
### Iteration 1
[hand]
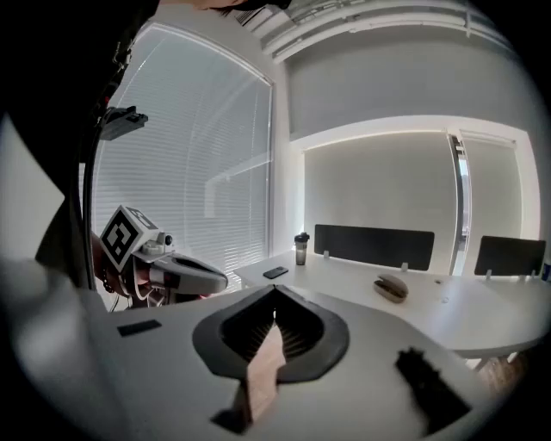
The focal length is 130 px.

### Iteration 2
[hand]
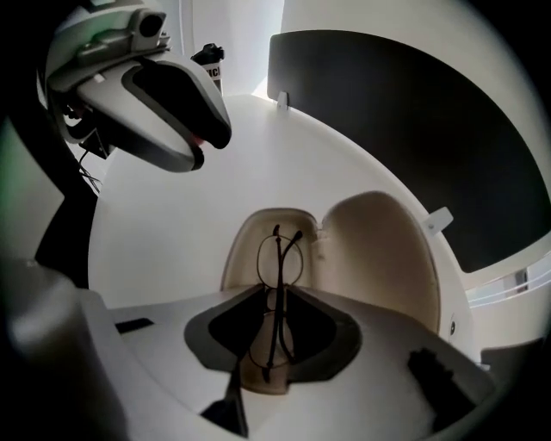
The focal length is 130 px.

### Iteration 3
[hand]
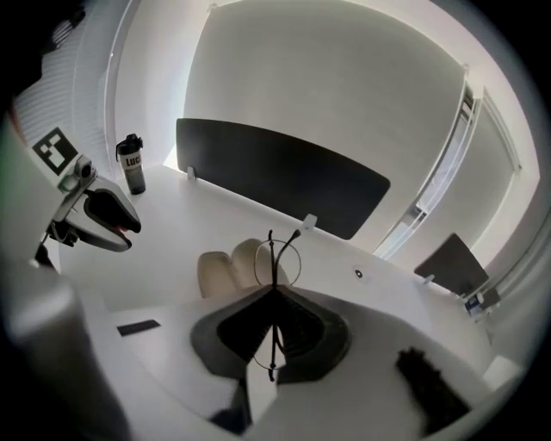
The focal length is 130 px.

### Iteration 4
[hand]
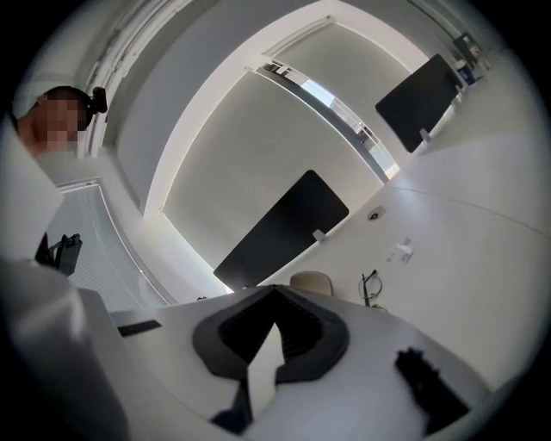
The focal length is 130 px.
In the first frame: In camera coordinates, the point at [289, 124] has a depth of 112.6 centimetres.
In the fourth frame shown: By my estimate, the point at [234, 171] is 72.6 centimetres from the camera.
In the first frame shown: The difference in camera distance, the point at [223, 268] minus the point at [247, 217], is -12.1 centimetres.
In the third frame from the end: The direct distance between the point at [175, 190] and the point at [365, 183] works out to 32.4 centimetres.
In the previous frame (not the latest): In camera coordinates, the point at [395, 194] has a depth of 44.3 centimetres.
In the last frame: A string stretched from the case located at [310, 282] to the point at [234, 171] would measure 69.8 centimetres.
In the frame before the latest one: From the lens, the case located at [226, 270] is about 24.2 centimetres away.
